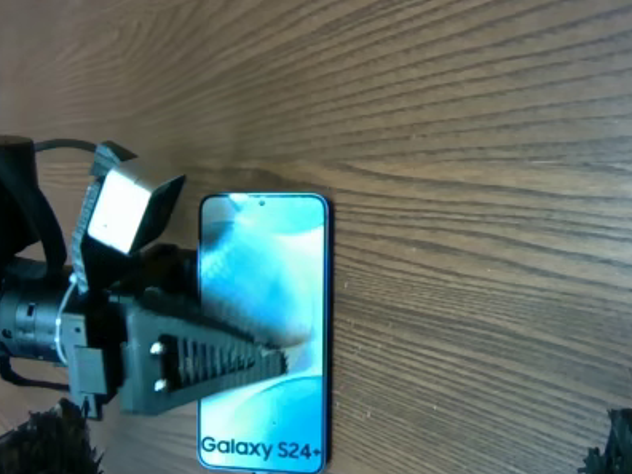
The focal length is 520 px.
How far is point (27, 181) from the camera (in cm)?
28.4
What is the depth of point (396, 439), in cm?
26.4
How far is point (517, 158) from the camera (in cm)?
22.4
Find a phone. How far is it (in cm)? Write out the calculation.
Position in the image: (264, 235)
Endpoints: (264, 193), (264, 471)
Apparent size = 471 − 193 = 278 px
Physical size ≈ 15.9 cm
Distance = focal length × physical size / apparent size = 520 × 15.9 / 278 = 29.7 cm
